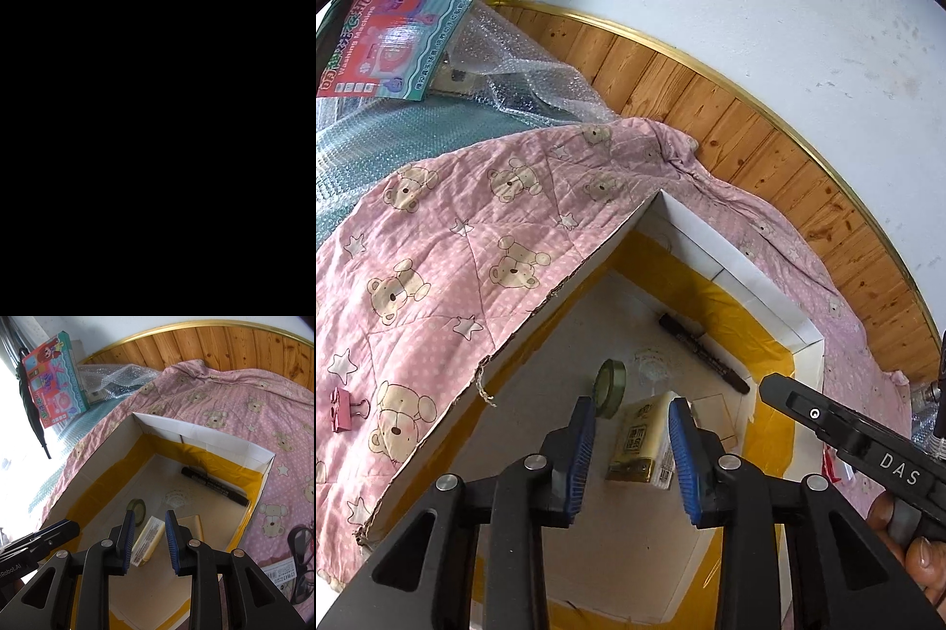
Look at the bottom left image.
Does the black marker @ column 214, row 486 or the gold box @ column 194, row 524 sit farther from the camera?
the black marker
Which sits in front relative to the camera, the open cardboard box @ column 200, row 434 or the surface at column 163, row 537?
the open cardboard box @ column 200, row 434
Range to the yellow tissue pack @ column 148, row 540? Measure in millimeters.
approximately 187 mm
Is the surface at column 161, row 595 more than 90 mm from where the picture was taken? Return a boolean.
true
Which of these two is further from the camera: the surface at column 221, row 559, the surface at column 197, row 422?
the surface at column 197, row 422
